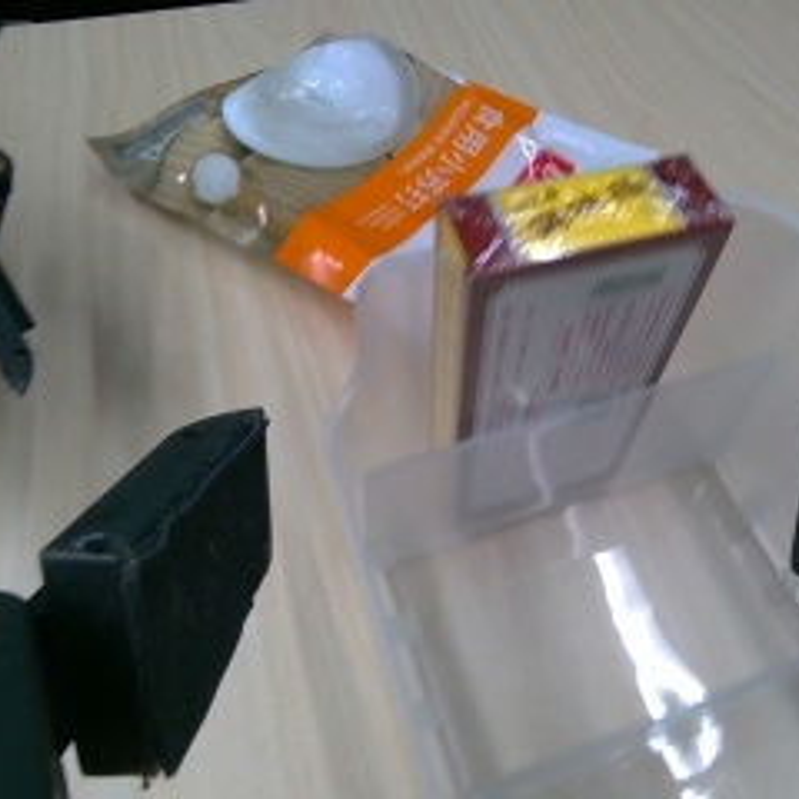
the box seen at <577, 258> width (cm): 6
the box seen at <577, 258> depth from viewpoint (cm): 15
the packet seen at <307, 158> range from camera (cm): 31
